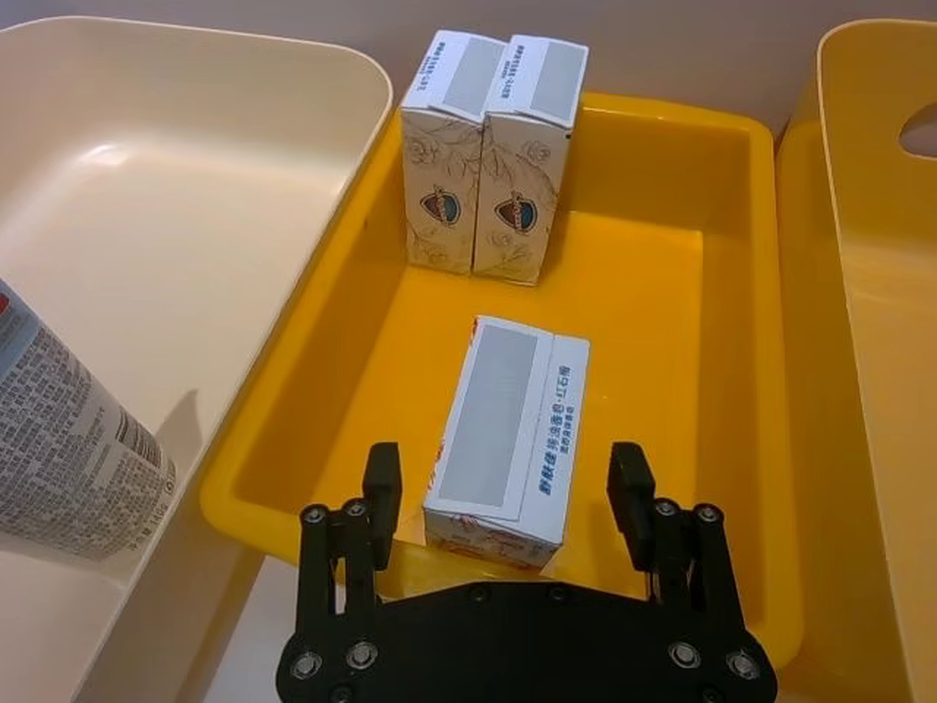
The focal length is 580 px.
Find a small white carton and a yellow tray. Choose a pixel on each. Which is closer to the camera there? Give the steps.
Small white carton: at (495, 501), depth: about 14.2 cm
Yellow tray: at (662, 264), depth: about 31.6 cm
Compare the depths: 14.2 < 31.6
Closer: small white carton
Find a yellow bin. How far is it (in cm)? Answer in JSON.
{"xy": [857, 198], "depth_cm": 29.5}
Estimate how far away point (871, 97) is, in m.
0.26
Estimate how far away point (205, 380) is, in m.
0.29
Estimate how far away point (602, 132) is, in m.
0.29
